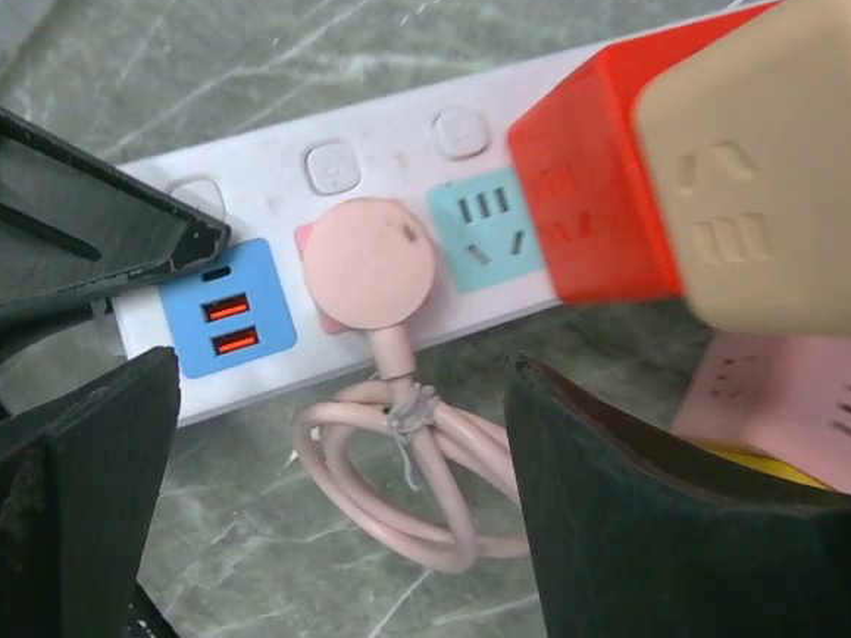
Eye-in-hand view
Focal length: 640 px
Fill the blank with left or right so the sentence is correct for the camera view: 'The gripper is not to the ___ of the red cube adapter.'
right

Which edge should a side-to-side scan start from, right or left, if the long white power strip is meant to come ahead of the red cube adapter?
left

